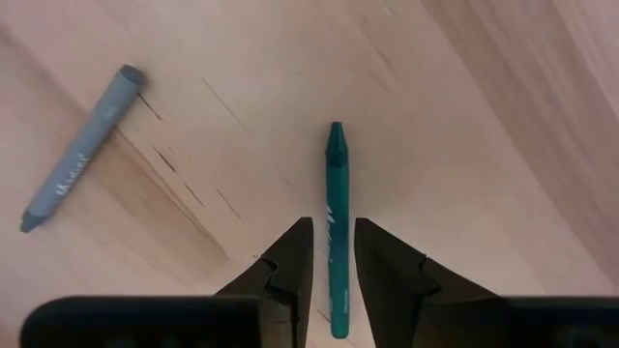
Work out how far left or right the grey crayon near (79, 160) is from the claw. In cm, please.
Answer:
left: 9.7 cm
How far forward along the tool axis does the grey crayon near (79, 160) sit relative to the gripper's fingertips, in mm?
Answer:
approximately 17 mm
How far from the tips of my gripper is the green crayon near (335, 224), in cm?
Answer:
approximately 0.5 cm
